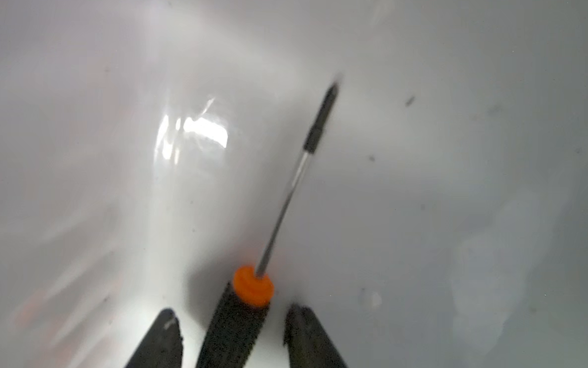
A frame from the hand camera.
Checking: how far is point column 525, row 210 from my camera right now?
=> About 8.8 cm from the camera.
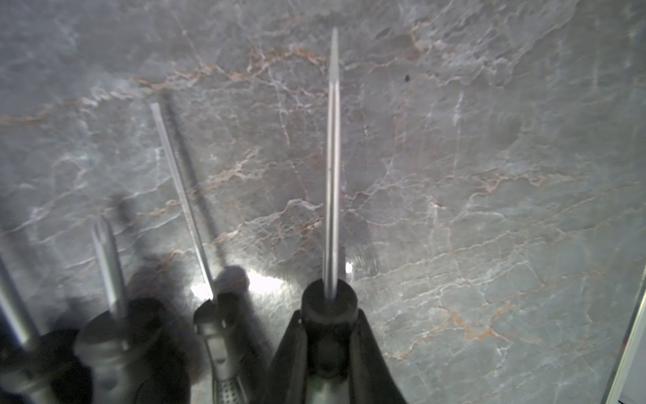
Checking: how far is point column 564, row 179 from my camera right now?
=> About 10.8 cm from the camera.
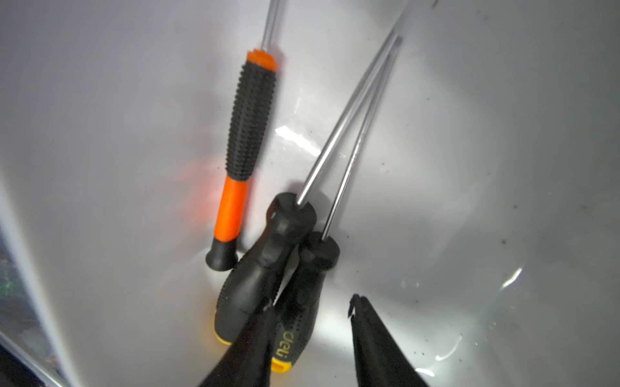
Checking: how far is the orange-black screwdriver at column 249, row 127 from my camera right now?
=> About 8.8 cm from the camera.
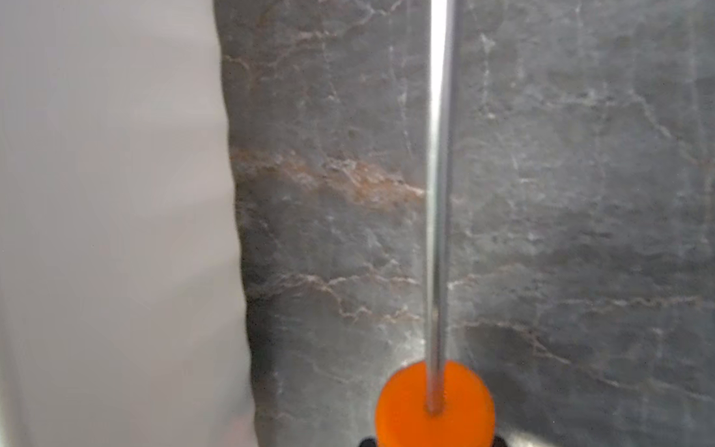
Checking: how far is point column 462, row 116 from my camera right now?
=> About 10.6 cm from the camera.
